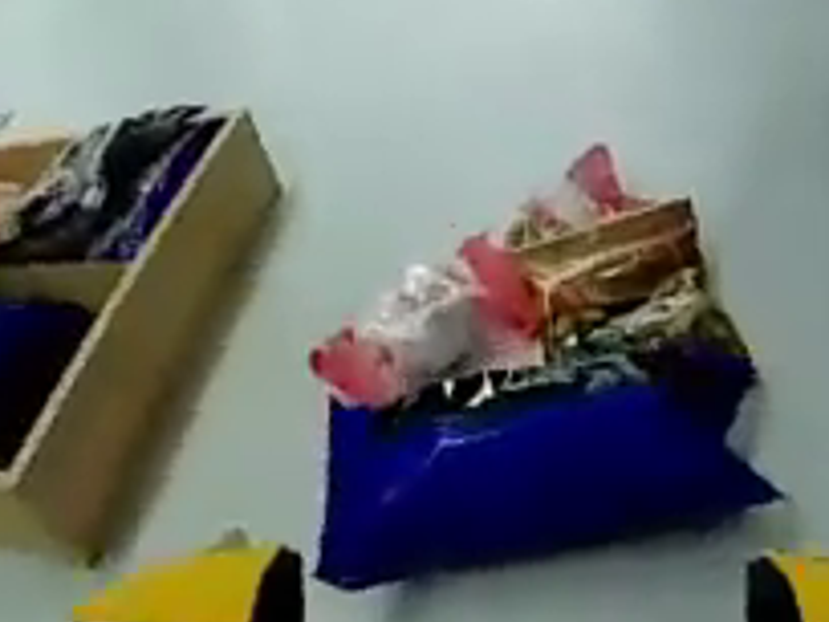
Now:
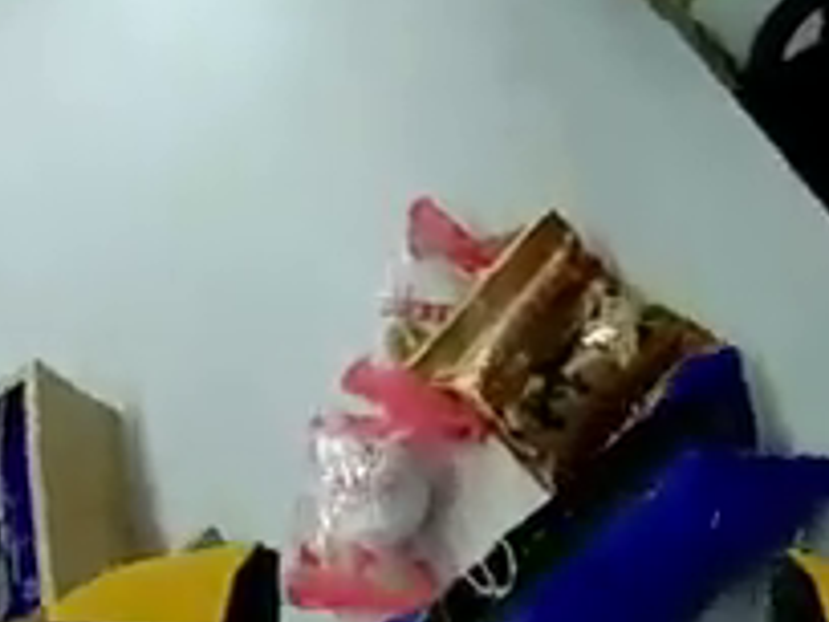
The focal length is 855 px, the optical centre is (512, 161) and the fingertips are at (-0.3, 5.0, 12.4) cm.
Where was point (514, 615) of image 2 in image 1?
[454, 429]
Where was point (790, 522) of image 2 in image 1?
[721, 511]
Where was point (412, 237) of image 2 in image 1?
[575, 167]
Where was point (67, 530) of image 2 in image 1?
[188, 231]
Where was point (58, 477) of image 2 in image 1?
[207, 196]
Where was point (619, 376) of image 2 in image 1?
[660, 340]
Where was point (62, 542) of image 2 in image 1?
[179, 237]
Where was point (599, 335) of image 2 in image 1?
[665, 305]
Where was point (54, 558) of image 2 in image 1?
[164, 242]
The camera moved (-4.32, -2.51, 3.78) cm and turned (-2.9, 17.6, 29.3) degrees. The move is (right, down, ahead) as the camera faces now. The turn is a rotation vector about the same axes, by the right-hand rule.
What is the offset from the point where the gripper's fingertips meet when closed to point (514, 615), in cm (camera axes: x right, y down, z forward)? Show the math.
Same point in image 1: (454, 429)
Lens distortion: large, but it has little effect on this depth
Corrected for the turn = (454, 429) rotated by (2.9, -17.6, -29.3) degrees = (328, 455)
Disparity in x = 328 − 514 = -186 px
Pixels from centre = 328 − 512 = -184 px
Depth = (focal length × move right − pixels from centre × move ahead) / disparity = (855 × (-4.32) − (-184) × 3.78) / (-186) = (-3693.6 − (-695.52)) / (-186) = -2998.08 / (-186) = 16.1 cm
Right of the camera ≈ 0.0 cm
Down from the camera ≈ 9.5 cm
Offset = (right, down, depth) − fingertips = (0.0, 9.5, 16.1) − (-0.3, 5.0, 12.4) = (0.3, 4.5, 3.7) cm
Would the fingertips close on that exact spot? no
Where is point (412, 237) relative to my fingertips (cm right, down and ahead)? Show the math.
Same point in image 1: (575, 167)
Lens distortion: small
Corrected for the turn = (575, 167) rotated by (2.9, -17.6, -29.3) degrees = (304, 160)
Disparity in x = 304 − 412 = -108 px
Pixels from centre = 304 − 512 = -208 px
Depth = (focal length × move right − pixels from centre × move ahead) / disparity = (855 × (-4.32) − (-208) × 3.78) / (-108) = (-3693.6 − (-786.24)) / (-108) = -2907.36 / (-108) = 26.9 cm
Right of the camera = (x − centre x) × depth / focal length = (412 − 512) × 26.9 / 855 = -3.1 cm
Down from the camera = (y − centre y) × depth / focal length = (237 − 161) × 26.9 / 855 = 2.4 cm
Offset = (right, down, depth) − fingertips = (-3.1, 2.4, 26.9) − (-0.3, 5.0, 12.4) = (-2.8, -2.6, 14.5) cm
Would the fingertips close on that exact spot? no
